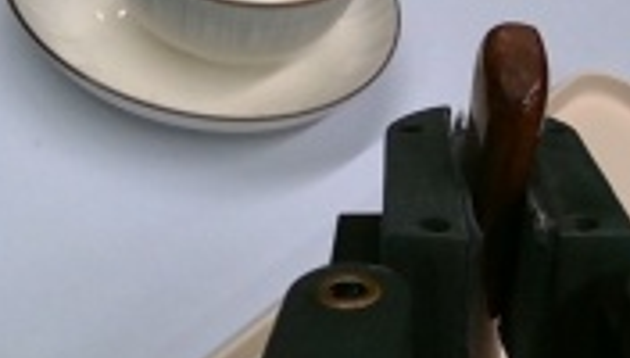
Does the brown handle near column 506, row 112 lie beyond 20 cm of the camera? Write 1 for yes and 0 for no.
0

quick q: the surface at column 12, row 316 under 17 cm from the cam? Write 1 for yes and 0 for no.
0

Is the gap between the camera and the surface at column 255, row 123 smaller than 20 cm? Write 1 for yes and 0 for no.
0

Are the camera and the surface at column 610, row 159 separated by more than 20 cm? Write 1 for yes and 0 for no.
1

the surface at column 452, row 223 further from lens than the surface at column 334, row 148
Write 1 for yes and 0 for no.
0

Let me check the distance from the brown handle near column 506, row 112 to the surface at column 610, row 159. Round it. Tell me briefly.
Roughly 35 cm.

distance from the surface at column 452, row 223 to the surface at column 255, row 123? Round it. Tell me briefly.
Roughly 25 cm.

